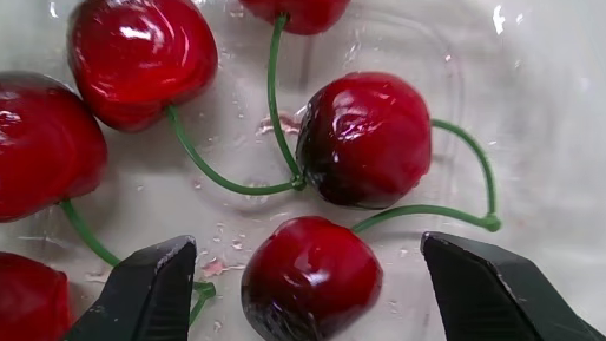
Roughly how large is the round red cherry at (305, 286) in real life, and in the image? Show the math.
Physical span ≈ 3.0 cm
Edge pixels: (259, 333), (356, 236)
Apparent span = √((356 - 259)² + (333 - 236)²) = 137 px
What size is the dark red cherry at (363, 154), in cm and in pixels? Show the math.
Physical span ≈ 2.9 cm
Edge pixels: (363, 73), (363, 207)
Apparent span = 207 - 73 = 134 px
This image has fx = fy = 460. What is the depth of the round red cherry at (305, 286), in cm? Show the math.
Depth = focal length × physical span / apparent span = 460 × 3.0 / 137 = 10.1 cm
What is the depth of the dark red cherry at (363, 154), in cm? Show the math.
Depth = focal length × physical span / apparent span = 460 × 2.9 / 134 = 10.0 cm
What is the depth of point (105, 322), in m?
0.069
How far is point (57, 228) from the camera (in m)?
0.115
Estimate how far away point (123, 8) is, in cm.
9.2
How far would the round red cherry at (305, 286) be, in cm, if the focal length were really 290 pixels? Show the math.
Depth = focal length × physical span / apparent span = 290 × 3.0 / 137 = 6.4 cm
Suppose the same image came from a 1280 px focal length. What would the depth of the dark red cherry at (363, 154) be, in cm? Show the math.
Depth = focal length × physical span / apparent span = 1280 × 2.9 / 134 = 27.7 cm
